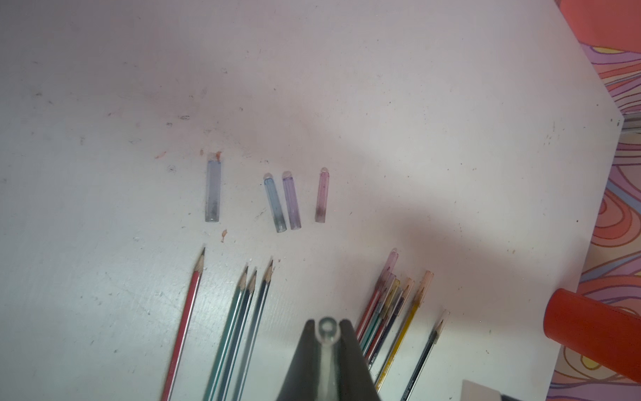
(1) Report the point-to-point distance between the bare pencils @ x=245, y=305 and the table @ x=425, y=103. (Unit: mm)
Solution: 289 millimetres or so.
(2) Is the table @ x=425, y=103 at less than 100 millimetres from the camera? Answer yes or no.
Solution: No
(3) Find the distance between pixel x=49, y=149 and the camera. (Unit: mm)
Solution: It's 157 millimetres away.
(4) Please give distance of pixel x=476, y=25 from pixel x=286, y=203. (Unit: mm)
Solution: Around 334 millimetres.
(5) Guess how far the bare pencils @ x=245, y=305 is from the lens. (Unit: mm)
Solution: Somewhere near 220 millimetres.
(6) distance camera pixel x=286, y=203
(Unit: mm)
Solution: Roughly 223 millimetres.
